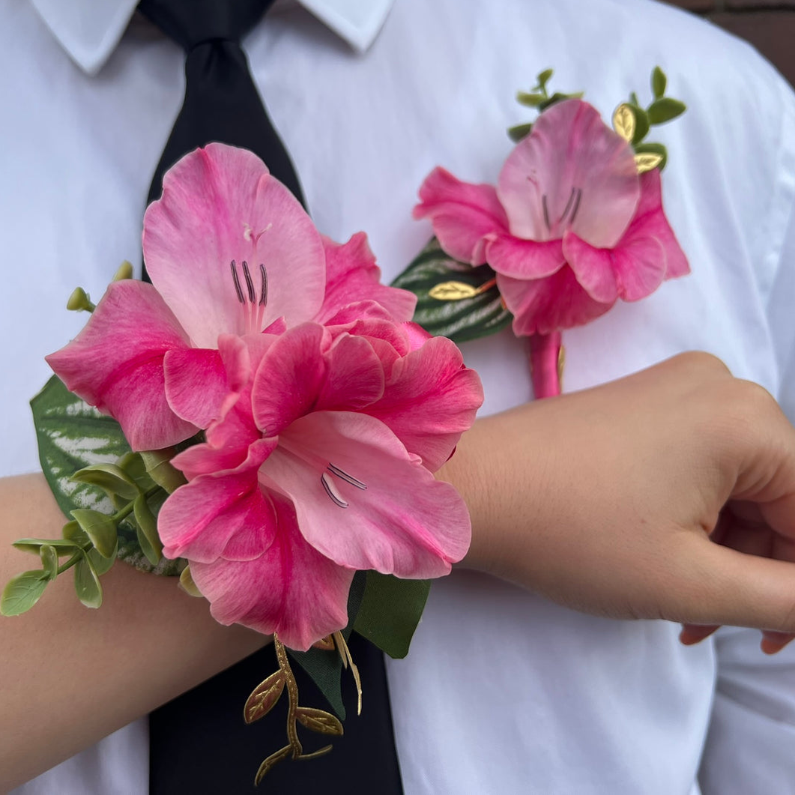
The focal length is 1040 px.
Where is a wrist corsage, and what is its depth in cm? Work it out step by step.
Position in the image: (255, 434)
Opposite edges: (177, 165), (342, 729)
Size in pixels = sqrt((342 - 177)^2 + (729 - 165)^2) = 588 px
Real size ≈ 15.9 cm
Depth = focal length * real size / size in pixels = 1040 * 15.9 / 588 = 28.1 cm
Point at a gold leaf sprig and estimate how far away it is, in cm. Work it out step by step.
Position in the image: (294, 709)
Opposite edges: (256, 785), (336, 632)
Size in pixels = sqrt((336 - 256)^2 + (785 - 632)^2) = 173 px
Real size ≈ 5.3 cm
Depth = focal length * real size / size in pixels = 1040 * 5.3 / 173 = 31.9 cm
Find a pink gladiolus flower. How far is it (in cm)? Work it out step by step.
Position in the image: (210, 296)
Opposite edges: (87, 400), (304, 215)
Size in pixels = sqrt((304 - 87)^2 + (400 - 215)^2) = 285 px
Real size ≈ 8.1 cm
Depth = focal length * real size / size in pixels = 1040 * 8.1 / 285 = 29.6 cm
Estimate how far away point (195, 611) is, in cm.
34.5
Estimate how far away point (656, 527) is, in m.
0.37
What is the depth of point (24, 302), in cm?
40.8
